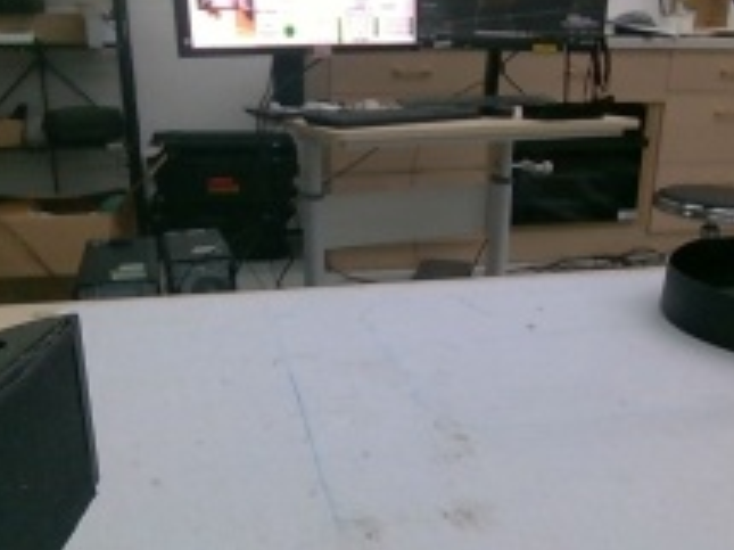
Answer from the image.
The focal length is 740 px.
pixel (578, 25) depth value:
79.7 inches
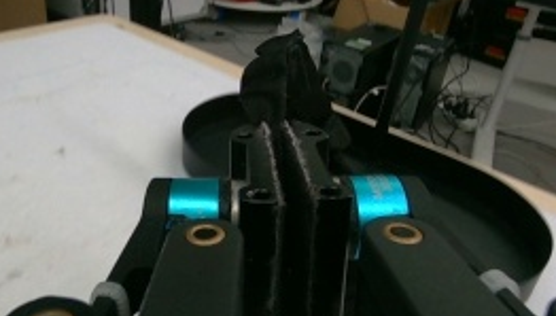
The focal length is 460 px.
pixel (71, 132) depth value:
16.4 inches
